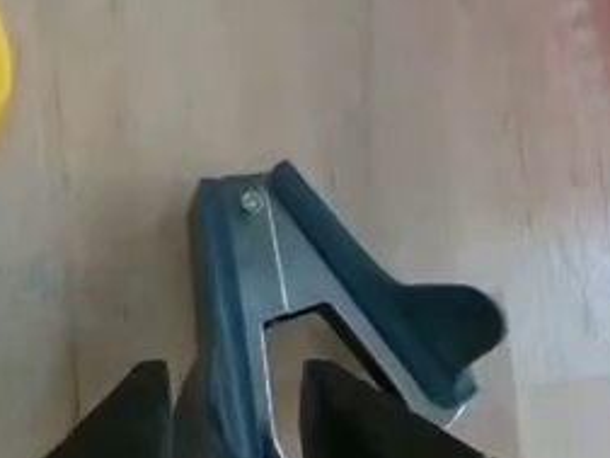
Question: Is the surface at <88, 129> nearer than 70 millimetres to the camera or not?
Answer: no

Question: Is the surface at <599, 216> nearer than 100 millimetres to the camera or not?
Answer: no

Question: Is the surface at <18, 369> nearer than 72 millimetres to the camera or not?
Answer: no

Question: Is the surface at <170, 73> nearer than 200 millimetres to the camera or not?
Answer: yes

Question: Is the surface at <255, 136> nearer than 300 millimetres to the camera or not?
Answer: yes

Question: Is the surface at <286, 134> nearer than 300 millimetres to the camera or not?
Answer: yes

Question: Between the surface at <599, 216> and the surface at <170, 73>, what's the distance? Measure in mm.
Answer: Estimated: 97 millimetres.

